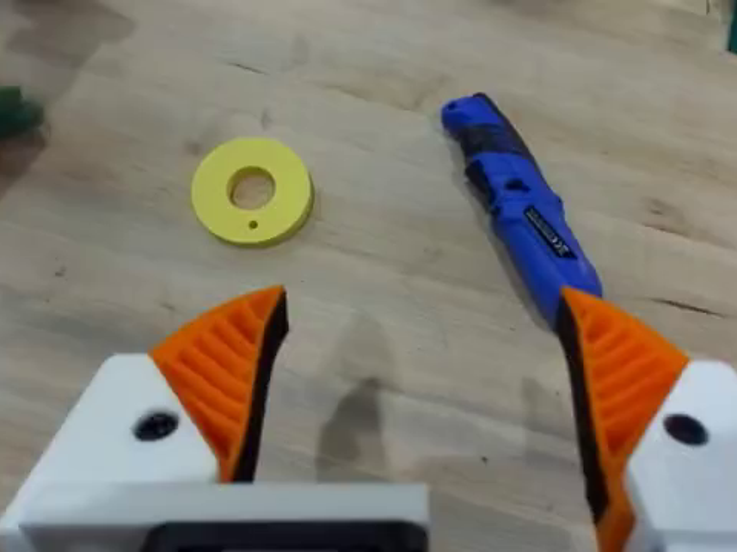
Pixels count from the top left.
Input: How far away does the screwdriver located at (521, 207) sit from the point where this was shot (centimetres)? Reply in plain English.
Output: Along the camera's viewing axis, the screwdriver located at (521, 207) is 37.4 centimetres out.
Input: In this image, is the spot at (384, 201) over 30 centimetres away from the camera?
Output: Yes
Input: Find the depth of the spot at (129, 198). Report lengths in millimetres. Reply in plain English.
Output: The spot at (129, 198) appears at a camera distance of 449 millimetres.
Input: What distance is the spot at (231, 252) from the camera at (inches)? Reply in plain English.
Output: From where the picture was taken, the spot at (231, 252) is about 17.2 inches away.
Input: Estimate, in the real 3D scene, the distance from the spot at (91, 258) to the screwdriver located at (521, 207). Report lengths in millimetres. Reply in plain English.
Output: The distance from the spot at (91, 258) to the screwdriver located at (521, 207) is 319 millimetres.
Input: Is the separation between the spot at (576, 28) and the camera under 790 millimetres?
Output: Yes
